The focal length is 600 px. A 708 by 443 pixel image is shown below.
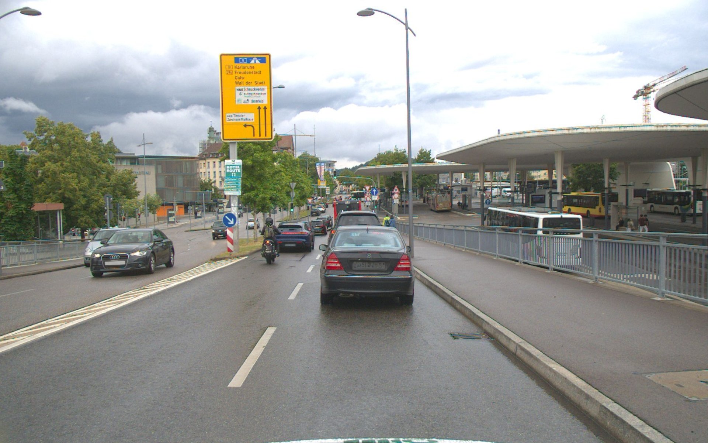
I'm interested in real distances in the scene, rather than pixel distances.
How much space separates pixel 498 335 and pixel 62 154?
180ft

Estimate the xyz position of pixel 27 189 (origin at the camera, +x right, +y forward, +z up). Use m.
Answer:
(-15.00, 26.89, 1.22)

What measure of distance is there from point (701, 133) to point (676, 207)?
4373 centimetres

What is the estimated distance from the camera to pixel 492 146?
4283 centimetres

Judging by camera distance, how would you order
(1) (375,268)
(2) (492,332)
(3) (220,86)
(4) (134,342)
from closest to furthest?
(4) (134,342), (2) (492,332), (1) (375,268), (3) (220,86)

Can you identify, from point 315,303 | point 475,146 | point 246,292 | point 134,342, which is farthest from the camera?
point 475,146

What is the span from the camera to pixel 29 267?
24.8 m

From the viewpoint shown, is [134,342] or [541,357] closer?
[541,357]

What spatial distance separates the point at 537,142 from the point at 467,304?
97.4ft

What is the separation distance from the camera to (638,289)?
34.4 feet

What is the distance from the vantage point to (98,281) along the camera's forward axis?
17.2 m

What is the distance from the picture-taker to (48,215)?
53.0m

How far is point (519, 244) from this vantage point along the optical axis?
56.1ft

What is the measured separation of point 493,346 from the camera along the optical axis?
7.70 m

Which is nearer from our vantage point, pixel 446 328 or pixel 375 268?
pixel 446 328

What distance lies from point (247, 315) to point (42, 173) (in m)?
62.3

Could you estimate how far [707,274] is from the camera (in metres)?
8.21

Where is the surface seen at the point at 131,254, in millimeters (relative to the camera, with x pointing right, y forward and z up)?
(-7361, 19179, -1126)

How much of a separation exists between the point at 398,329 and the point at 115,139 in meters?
62.4

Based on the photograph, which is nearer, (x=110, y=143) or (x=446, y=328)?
(x=446, y=328)

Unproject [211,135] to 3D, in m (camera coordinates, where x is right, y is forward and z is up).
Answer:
(-6.59, 26.49, 3.50)

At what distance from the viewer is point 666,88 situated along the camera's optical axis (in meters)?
19.4

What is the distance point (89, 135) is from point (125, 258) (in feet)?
158
